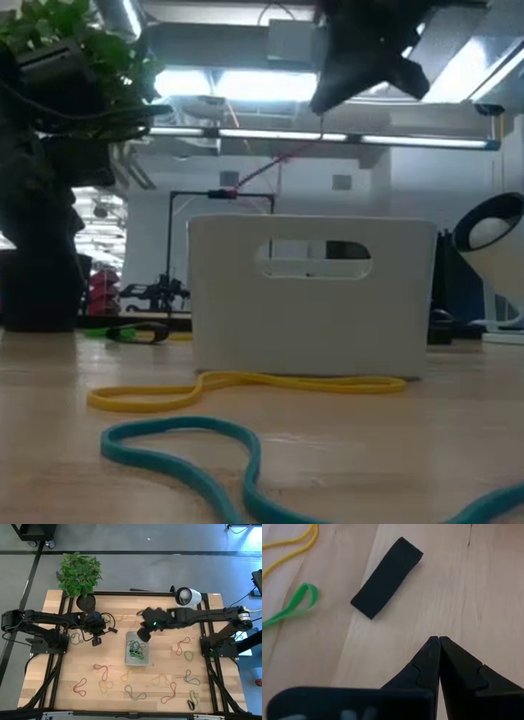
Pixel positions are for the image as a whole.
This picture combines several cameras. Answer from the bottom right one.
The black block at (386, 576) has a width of 0.8 in.
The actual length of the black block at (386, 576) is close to 2.3 in.
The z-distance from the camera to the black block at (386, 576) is 5.7 in.
